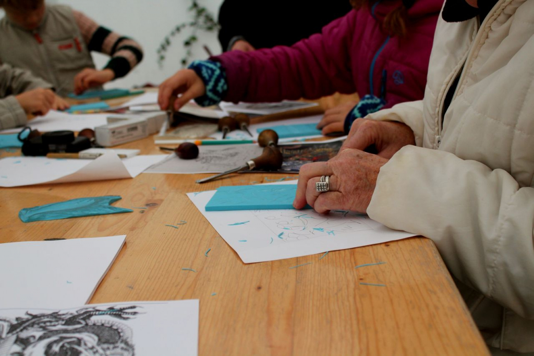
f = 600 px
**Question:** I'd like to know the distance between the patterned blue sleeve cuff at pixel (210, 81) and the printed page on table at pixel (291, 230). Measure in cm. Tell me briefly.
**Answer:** Best guess: 64.2 centimeters.

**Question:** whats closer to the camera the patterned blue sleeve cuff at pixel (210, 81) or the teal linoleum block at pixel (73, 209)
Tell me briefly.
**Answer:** The teal linoleum block.

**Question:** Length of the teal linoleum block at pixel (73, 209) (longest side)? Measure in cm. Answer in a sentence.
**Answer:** That's around 14.1 centimeters.

